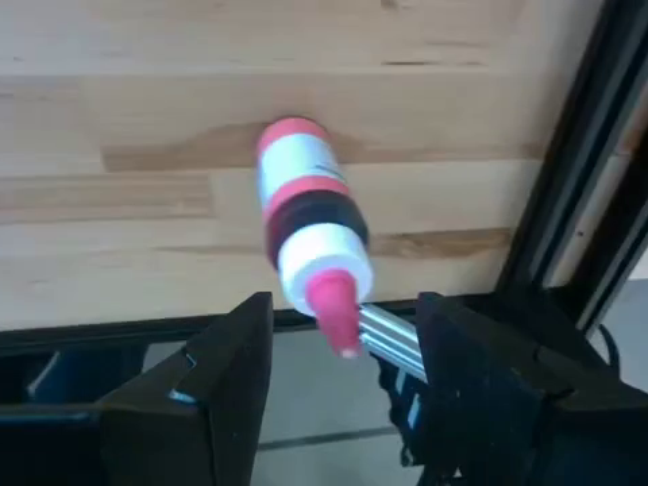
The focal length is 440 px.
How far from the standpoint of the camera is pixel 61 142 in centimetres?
18.7

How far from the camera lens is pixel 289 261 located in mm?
144

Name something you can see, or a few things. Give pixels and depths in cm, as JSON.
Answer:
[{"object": "pink bottle", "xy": [313, 205], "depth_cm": 15.2}]

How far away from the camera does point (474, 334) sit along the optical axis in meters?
0.08

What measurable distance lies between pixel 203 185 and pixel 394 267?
0.12 meters

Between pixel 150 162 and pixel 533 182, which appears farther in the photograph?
pixel 533 182

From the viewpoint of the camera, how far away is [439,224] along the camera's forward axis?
253 millimetres

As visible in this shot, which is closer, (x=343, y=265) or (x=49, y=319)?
(x=343, y=265)

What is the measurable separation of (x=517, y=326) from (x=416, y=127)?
14.5 cm

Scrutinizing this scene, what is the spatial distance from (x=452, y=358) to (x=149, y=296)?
0.20m

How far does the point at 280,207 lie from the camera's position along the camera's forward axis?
157mm

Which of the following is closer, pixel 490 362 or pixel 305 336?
pixel 490 362

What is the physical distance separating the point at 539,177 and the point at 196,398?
235 mm

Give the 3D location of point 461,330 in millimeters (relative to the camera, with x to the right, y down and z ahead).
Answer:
(26, 16, 83)

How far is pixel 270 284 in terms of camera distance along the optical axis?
25.9cm

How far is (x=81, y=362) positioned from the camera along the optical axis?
0.28 meters

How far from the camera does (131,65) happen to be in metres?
0.17

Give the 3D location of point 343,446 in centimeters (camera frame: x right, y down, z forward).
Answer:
(8.3, 86.8, 188.0)
